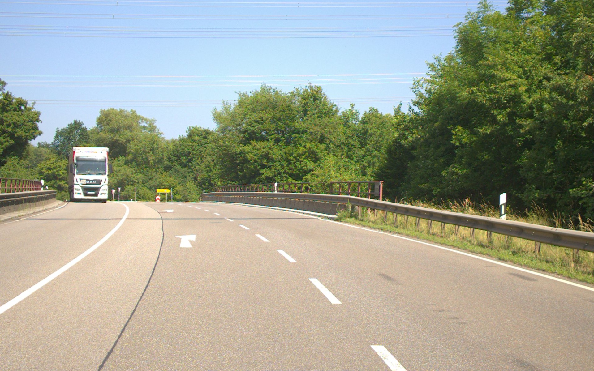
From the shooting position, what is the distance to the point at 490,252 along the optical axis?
20.5 meters

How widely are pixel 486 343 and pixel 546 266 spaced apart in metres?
7.81

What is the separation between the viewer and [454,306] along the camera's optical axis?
12237 mm

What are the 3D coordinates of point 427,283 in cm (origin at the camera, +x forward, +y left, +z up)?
(1494, -186, -143)

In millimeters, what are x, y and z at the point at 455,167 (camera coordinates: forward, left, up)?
(37835, -5729, 516)

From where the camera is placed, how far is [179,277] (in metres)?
15.4

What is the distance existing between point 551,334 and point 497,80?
2673cm

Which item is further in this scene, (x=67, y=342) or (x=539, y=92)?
(x=539, y=92)

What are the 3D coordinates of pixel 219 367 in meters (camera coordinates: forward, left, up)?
(8.24, 0.58, -1.44)

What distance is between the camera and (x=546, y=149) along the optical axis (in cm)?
3473

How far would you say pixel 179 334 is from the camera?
32.8 feet

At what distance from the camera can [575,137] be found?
29845mm

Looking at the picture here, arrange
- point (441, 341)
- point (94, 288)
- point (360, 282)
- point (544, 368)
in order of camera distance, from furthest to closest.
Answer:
point (360, 282), point (94, 288), point (441, 341), point (544, 368)

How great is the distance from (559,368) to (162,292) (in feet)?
20.7

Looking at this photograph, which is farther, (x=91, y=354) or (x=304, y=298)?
(x=304, y=298)

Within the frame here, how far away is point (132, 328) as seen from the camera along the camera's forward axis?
10.3 metres

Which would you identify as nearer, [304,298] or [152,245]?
[304,298]

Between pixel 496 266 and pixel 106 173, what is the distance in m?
62.3

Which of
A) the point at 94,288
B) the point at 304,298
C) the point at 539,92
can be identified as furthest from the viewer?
the point at 539,92

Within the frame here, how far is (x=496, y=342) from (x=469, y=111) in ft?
91.0

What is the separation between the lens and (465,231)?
1013 inches

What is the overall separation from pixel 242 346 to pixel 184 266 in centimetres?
795

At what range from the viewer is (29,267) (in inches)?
658
